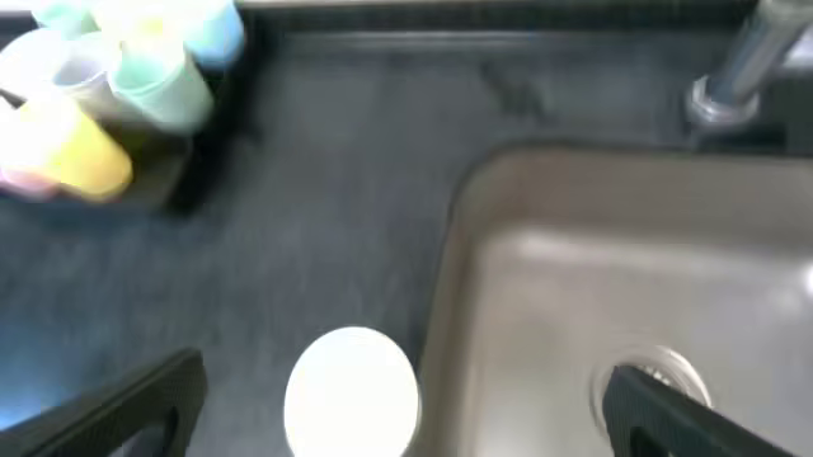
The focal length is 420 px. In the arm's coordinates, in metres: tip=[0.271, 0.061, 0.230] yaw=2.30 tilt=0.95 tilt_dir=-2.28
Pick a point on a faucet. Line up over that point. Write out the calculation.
Faucet: at (724, 94)
Spot straight below the gripper: (469, 418)
Error right in the image: about 0.219 m
Error up in the image: about 0.238 m
Image right, in the arm's axes = (cos(yaw), sin(yaw)) = (cos(2.30), sin(2.30)) = (-0.666, 0.746)
Image up, in the arm's axes = (-sin(yaw), cos(yaw)) = (-0.746, -0.666)
Move = error right * image right + error up * image up = 0.219 * (-0.666, 0.746) + 0.238 * (-0.746, -0.666) = (-0.323, 0.005) m
Goal = tip + move = (0.271, 0.061) + (-0.323, 0.005) = (-0.052, 0.066) m
Distance to move = sqrt((-0.323)^2 + 0.005^2) = 0.323 m
Lined up to begin with (within 0.02 m)? 0.323 >= 0.02, so no
